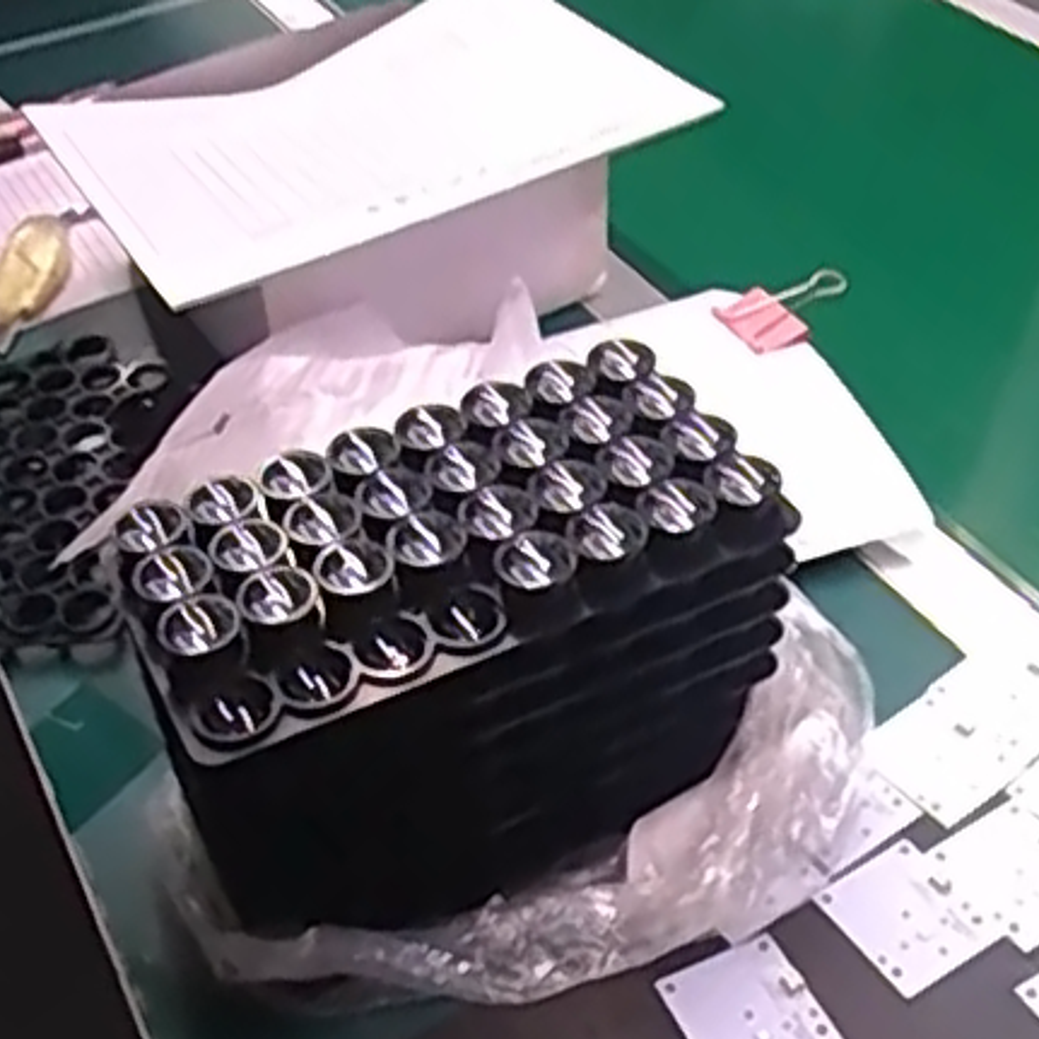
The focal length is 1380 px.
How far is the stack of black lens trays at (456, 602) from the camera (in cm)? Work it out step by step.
Edges: (166, 750), (799, 520)
True size ≈ 22.3 cm
Size in pixels = √((799 − 166)² + (750 − 520)²) = 673 px
Depth = focal length × true size / size in pixels = 1380 × 22.3 / 673 = 45.7 cm
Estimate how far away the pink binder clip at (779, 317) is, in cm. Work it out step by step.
Edges: (716, 319), (848, 280)
True size ≈ 6.7 cm
Size in pixels = √((848 − 716)² + (319 − 280)²) = 138 px
Depth = focal length × true size / size in pixels = 1380 × 6.7 / 138 = 67.0 cm
